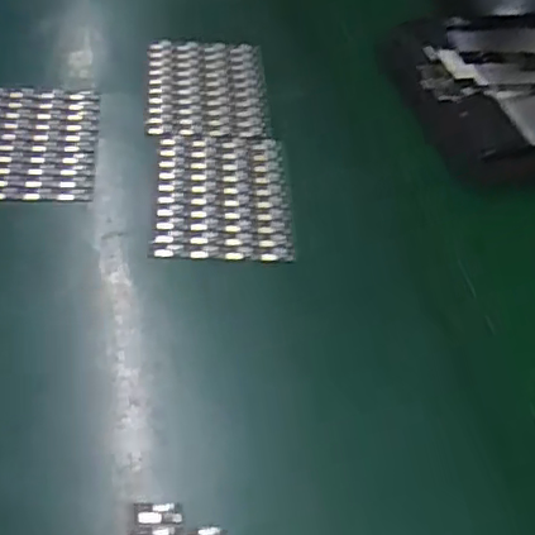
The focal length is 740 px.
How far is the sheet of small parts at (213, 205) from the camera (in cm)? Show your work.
Edges: (155, 199), (290, 199)
True size ≈ 8.4 cm
Size in the image = 290 − 155 = 135 px
Depth = focal length × true size / size in the image = 740 × 8.4 / 135 = 46.0 cm
